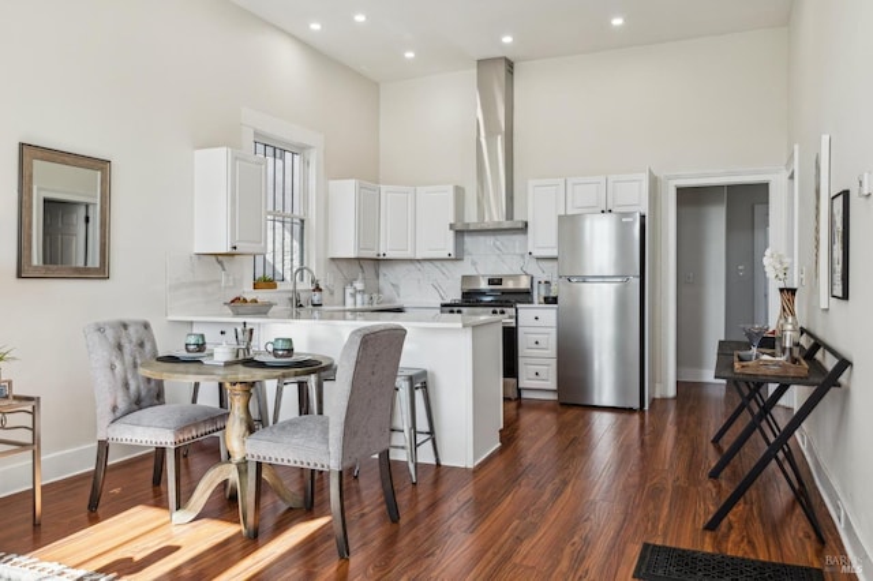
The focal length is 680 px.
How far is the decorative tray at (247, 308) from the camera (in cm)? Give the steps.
Opposite edges: (226, 305), (274, 305)
Real size ≈ 33.6 cm
Size in pixels = 274 - 226 = 48 px
Depth = focal length × real size / size in pixels = 680 × 33.6 / 48 = 476.0 cm
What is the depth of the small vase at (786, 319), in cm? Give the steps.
Opposite edges: (788, 287), (788, 360)
Real size ≈ 39.9 cm
Size in pixels = 360 - 287 = 73 px
Depth = focal length × real size / size in pixels = 680 × 39.9 / 73 = 371.7 cm
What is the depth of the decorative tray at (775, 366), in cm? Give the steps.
Opposite edges: (733, 362), (808, 367)
Real size ≈ 34.1 cm
Size in pixels = √((808 - 733)² + (367 - 362)²) = 75 px
Depth = focal length × real size / size in pixels = 680 × 34.1 / 75 = 309.2 cm
